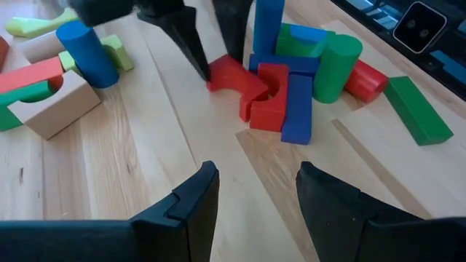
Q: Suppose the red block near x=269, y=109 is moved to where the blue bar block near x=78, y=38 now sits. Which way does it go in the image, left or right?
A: left
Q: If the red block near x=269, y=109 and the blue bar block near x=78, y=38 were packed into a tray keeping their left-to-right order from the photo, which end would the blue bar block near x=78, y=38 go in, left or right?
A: left
